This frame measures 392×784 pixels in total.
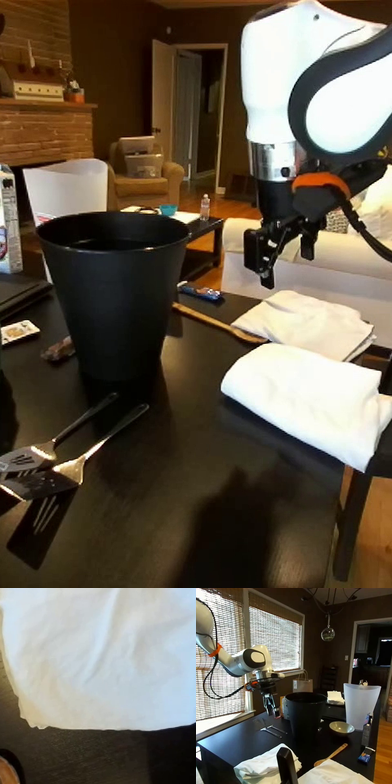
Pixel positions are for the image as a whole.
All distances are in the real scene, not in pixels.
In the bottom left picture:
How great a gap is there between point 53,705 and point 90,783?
149 millimetres

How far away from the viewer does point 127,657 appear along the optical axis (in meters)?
0.361

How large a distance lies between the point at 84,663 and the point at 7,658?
7.1 cm

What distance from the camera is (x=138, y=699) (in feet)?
1.192

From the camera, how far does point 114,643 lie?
1.176 feet

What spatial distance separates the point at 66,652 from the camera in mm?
358

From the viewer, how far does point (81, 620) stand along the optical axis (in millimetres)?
354

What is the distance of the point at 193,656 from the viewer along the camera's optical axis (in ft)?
1.189

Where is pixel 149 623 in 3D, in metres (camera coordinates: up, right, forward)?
(0.053, 0.042, 0.364)

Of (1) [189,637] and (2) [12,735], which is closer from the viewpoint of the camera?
(1) [189,637]

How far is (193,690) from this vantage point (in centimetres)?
36.3

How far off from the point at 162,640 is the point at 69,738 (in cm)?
16.3

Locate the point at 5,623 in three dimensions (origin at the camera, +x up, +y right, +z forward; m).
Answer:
(0.055, -0.081, 0.351)

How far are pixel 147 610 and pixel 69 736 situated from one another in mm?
172

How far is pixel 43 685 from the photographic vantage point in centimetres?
36.4

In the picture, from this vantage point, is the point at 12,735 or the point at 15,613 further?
the point at 12,735
